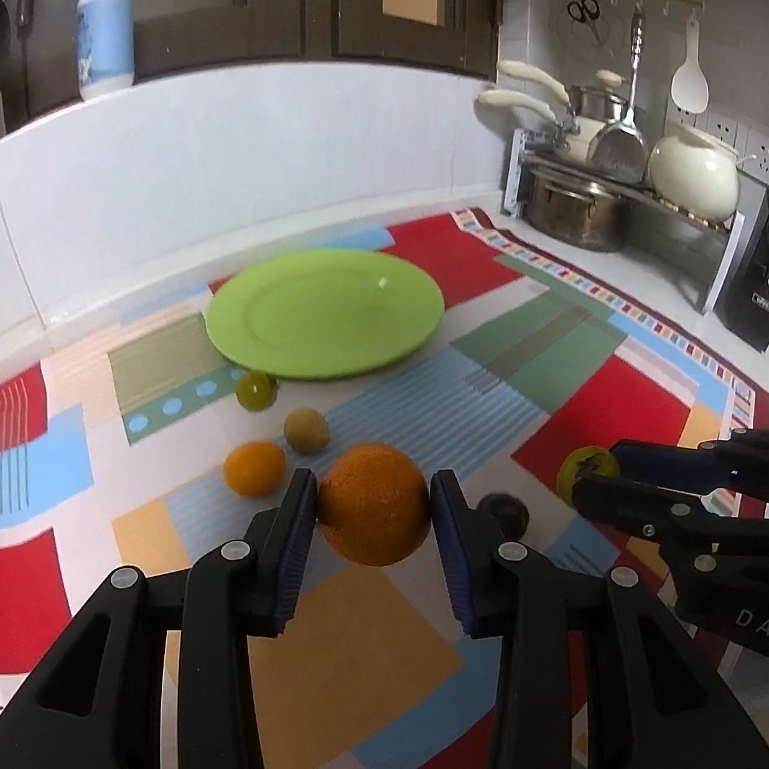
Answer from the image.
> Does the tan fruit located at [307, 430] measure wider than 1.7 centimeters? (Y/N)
Y
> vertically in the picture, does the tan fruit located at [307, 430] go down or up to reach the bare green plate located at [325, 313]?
Up
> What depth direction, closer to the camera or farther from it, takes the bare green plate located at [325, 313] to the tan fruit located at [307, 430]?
Closer
